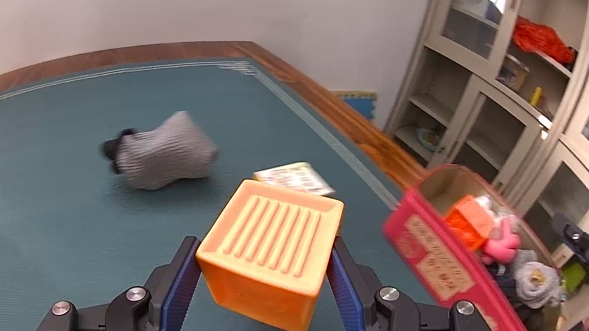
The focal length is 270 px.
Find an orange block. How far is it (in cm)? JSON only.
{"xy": [274, 251], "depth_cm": 10.8}
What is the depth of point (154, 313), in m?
0.07
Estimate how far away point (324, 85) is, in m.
1.06
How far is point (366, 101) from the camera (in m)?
1.20
